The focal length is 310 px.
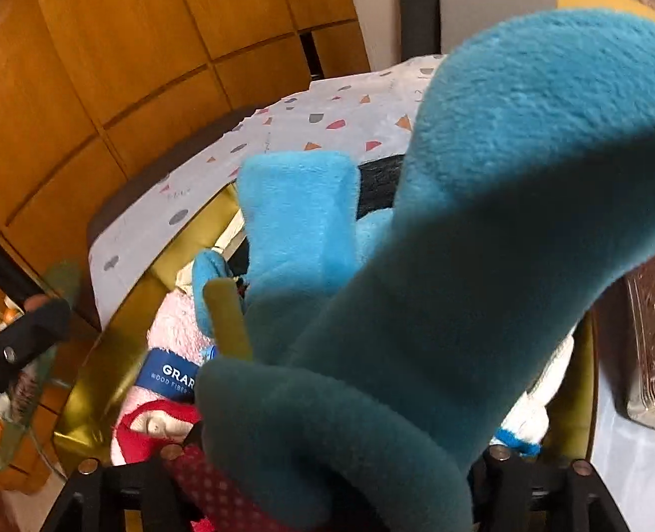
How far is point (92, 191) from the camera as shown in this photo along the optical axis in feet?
2.08

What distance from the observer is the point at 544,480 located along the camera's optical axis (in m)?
0.05

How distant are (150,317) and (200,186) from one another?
0.27 meters

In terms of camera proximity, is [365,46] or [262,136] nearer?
[262,136]

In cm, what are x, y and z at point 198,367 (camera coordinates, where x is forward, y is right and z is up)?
(15.9, -7.5, -5.7)

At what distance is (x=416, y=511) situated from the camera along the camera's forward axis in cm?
4.1

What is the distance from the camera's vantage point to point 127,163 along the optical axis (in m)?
0.69

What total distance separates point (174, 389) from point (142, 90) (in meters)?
0.86

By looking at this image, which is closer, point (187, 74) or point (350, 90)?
point (350, 90)

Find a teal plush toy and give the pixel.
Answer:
(493, 233)

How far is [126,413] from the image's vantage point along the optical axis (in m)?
0.12

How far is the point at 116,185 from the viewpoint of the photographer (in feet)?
2.24

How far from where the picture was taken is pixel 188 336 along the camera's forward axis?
16.1cm

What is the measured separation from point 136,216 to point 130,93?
19.14 inches

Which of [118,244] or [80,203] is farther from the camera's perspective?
[80,203]

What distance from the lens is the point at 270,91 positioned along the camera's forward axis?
941 millimetres

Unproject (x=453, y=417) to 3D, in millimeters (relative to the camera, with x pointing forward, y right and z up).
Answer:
(52, 25, -30)

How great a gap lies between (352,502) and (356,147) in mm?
357
